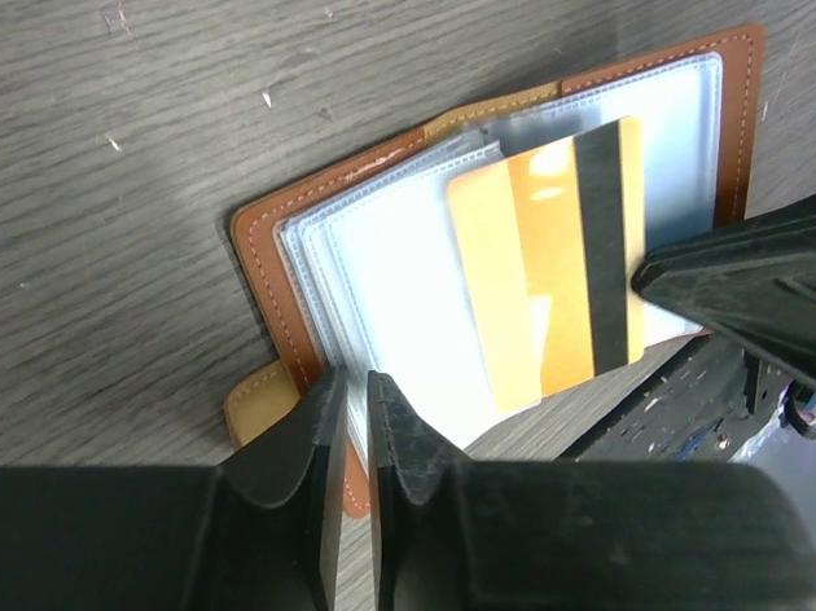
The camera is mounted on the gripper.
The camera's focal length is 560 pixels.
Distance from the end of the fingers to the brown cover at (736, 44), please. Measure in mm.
138
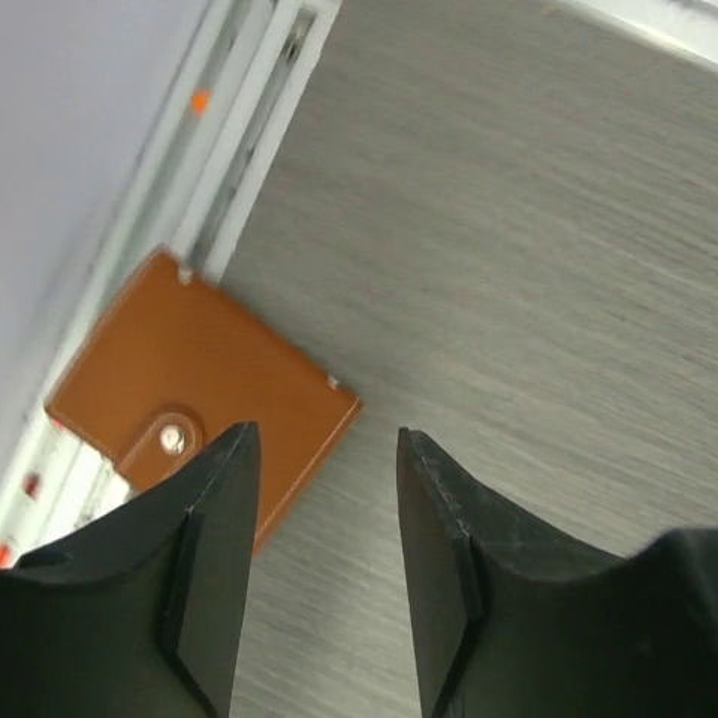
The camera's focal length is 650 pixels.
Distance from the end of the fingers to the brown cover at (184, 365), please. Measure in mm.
120
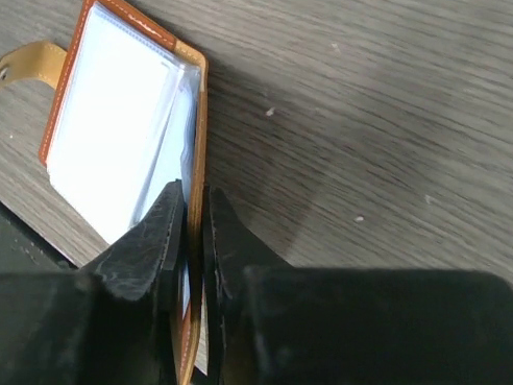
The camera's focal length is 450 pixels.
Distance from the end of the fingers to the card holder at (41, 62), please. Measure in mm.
129
